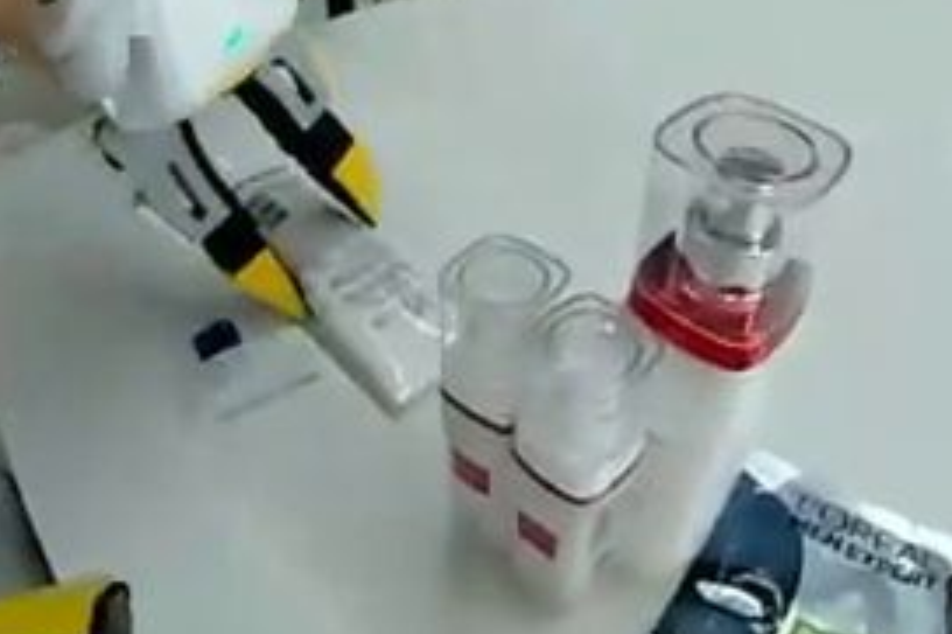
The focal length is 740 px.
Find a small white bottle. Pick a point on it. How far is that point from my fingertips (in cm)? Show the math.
Where the fingertips would meet: at (599, 563), depth ~ 12.8 cm
Small white bottle: at (575, 443), depth ~ 17.2 cm
Forward = object depth - fingertip depth = 17.2 - 12.8 = 4.4 cm
Right of the fingertips ~ -0.2 cm
Down from the fingertips ~ -1.2 cm
Total distance = sqrt(forward**2 + right**2 + down**2) = sqrt(4.4**2 + (-0.2)**2 + (-1.2)**2) = 4.6 cm
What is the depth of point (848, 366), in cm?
32.5
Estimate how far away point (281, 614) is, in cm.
22.6
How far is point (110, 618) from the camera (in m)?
0.09
